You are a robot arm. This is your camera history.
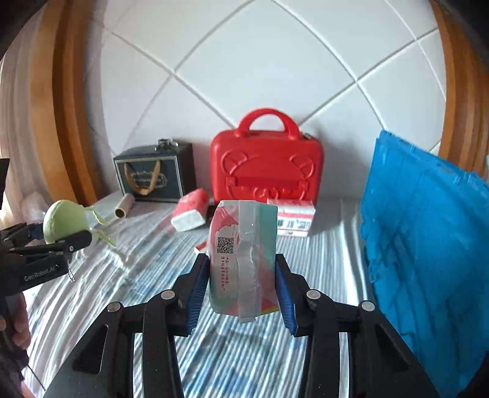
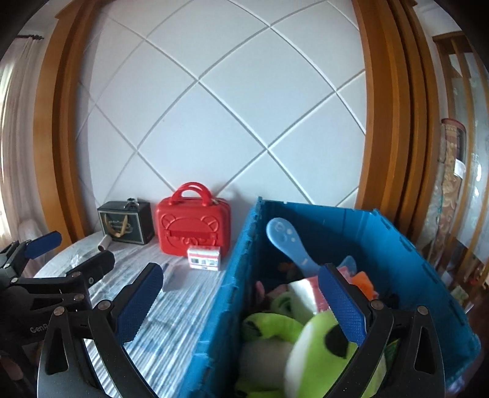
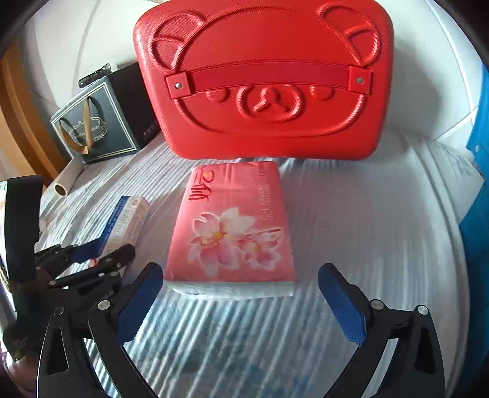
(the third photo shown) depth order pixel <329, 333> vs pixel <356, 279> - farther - pixel <356, 279>
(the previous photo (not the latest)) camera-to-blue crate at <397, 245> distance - 326 mm
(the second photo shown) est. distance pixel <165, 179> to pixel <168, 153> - 114 mm
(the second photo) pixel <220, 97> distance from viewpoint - 632 mm
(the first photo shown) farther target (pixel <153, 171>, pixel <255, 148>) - pixel <153, 171>
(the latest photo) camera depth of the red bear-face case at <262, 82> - 170 mm
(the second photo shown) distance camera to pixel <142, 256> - 686 mm
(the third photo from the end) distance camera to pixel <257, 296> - 94 mm
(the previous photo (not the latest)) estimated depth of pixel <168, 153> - 717 mm
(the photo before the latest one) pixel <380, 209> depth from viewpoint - 661 mm
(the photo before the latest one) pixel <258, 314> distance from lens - 191 mm
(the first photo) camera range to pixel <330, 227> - 473 mm
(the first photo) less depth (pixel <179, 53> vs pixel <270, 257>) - pixel <270, 257>
